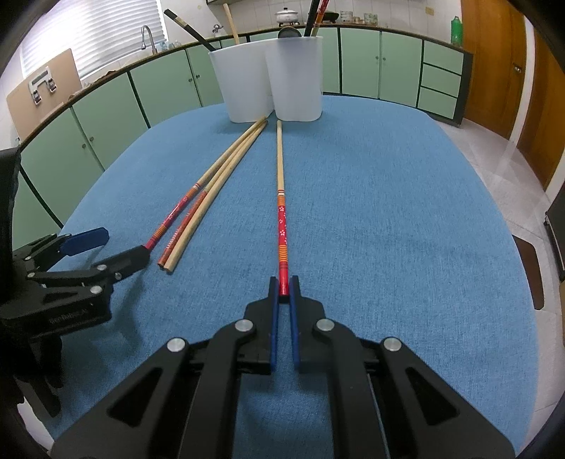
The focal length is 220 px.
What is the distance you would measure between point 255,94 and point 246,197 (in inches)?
6.84

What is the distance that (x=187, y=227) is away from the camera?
0.522 feet

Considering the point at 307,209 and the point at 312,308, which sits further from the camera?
the point at 307,209

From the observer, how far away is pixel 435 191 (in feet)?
0.53

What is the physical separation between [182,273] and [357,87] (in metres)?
2.07

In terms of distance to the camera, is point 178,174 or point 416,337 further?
point 178,174

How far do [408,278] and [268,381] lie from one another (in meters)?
0.10

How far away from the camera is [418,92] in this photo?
4.247ft

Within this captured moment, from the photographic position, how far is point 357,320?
0.11 meters

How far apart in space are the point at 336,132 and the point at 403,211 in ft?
0.46

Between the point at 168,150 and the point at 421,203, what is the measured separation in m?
0.32

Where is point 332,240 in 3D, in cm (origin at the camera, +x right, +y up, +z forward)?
(3.3, -0.6, 14.2)

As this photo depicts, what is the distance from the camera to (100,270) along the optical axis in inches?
3.71

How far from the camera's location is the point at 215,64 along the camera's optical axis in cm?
21.4

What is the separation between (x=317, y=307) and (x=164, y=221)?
5.77 inches

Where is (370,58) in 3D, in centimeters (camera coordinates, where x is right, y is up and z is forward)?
(73.5, 144.7, 126.8)

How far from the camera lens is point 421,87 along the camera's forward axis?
4.072ft

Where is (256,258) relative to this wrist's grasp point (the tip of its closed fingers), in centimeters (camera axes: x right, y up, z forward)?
(-1.8, 1.9, 1.1)

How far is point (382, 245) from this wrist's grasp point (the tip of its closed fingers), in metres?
0.07

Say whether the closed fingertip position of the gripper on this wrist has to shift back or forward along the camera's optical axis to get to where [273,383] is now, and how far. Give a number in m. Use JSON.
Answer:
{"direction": "back", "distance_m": 0.039}

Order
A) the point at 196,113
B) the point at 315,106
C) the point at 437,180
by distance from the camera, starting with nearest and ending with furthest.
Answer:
the point at 437,180
the point at 315,106
the point at 196,113

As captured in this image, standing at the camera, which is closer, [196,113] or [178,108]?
[196,113]

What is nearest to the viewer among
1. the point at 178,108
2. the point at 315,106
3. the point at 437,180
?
the point at 437,180

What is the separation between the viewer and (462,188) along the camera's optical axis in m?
0.16

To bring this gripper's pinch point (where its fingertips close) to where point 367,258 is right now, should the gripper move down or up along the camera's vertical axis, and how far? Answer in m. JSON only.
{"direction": "up", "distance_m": 0.019}

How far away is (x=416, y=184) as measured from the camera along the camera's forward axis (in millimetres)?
168

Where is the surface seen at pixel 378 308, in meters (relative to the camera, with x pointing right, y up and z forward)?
(0.054, -0.044, 0.109)
